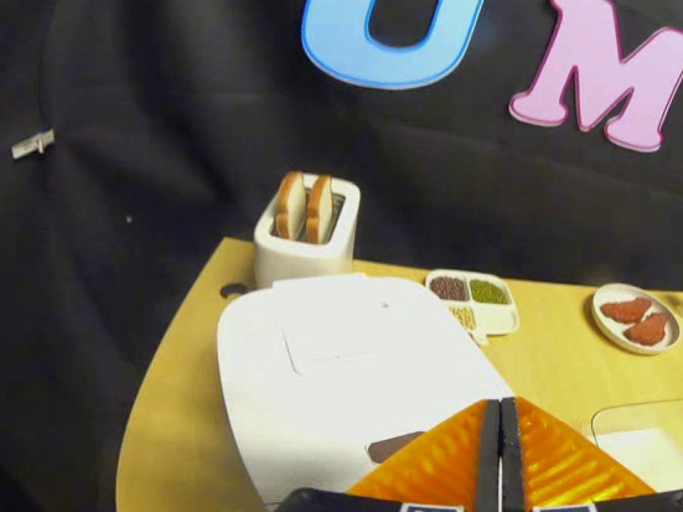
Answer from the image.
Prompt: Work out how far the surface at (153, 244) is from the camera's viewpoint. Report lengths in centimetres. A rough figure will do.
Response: 86 centimetres from the camera.

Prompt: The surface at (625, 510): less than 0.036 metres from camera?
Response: No.

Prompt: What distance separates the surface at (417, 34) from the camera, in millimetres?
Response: Depth: 542 millimetres.

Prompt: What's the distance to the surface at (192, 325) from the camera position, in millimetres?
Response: It's about 613 millimetres away.

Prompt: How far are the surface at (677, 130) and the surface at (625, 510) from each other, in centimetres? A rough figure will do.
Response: Estimated: 86 centimetres.

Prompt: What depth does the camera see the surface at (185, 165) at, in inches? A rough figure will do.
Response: 29 inches or so.

